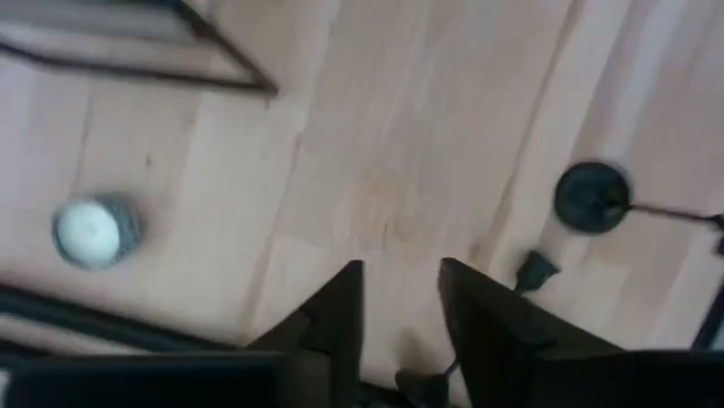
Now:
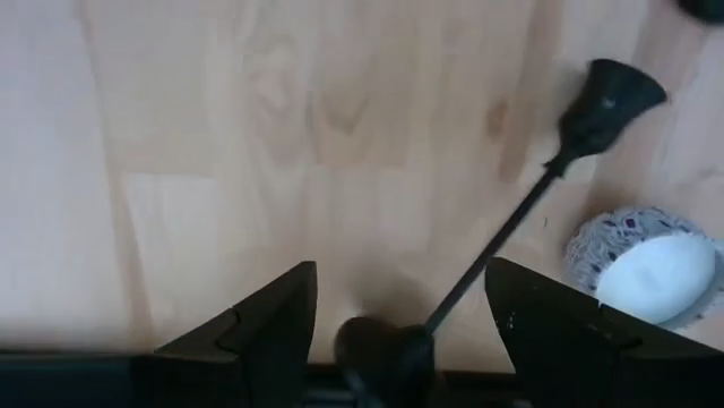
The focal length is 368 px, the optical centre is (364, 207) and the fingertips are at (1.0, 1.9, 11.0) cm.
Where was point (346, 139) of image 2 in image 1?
[401, 245]
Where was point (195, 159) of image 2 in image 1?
[318, 236]
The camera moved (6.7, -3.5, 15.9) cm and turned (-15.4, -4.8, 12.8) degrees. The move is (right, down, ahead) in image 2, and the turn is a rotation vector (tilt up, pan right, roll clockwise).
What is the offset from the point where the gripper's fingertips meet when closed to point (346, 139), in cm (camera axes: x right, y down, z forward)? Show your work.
Match in image 1: (401, 245)
Lens distortion: small
Corrected for the turn = (401, 245) rotated by (15.4, 4.8, -12.8) degrees = (430, 133)
Disparity in x = 430 - 346 = 84 px
Pixels from centre = 430 - 364 = 66 px
Depth = (focal length × move right - pixels from centre × move ahead) / disparity = (368 × 6.7 - 66 × 15.9) / 84 = (2465.6 - 1049.4) / 84 = 1416.2 / 84 = 16.9 cm
Right of the camera = (x - centre x) × depth / focal length = (346 - 364) × 16.9 / 368 = -0.8 cm
Down from the camera = (y - centre y) × depth / focal length = (139 - 207) × 16.9 / 368 = -3.1 cm
Offset = (right, down, depth) - fingertips = (-0.8, -3.1, 16.9) - (1.0, 1.9, 11.0) = (-1.8, -5.0, 5.9) cm
Between the fingers? no
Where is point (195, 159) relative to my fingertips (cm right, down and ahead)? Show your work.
Match in image 1: (318, 236)
Lens distortion: small
Corrected for the turn = (318, 236) rotated by (15.4, 4.8, -12.8) degrees = (345, 143)
Disparity in x = 345 - 195 = 150 px
Pixels from centre = 345 - 364 = -19 px
Depth = (focal length × move right - pixels from centre × move ahead) / disparity = (368 × 6.7 - (-19) × 15.9) / 150 = (2465.6 - (-302.1)) / 150 = 2767.7 / 150 = 18.5 cm
Right of the camera = (x - centre x) × depth / focal length = (195 - 364) × 18.5 / 368 = -8.5 cm
Down from the camera = (y - centre y) × depth / focal length = (159 - 207) × 18.5 / 368 = -2.4 cm
Offset = (right, down, depth) - fingertips = (-8.5, -2.4, 18.5) - (1.0, 1.9, 11.0) = (-9.5, -4.3, 7.5) cm
Between the fingers? no
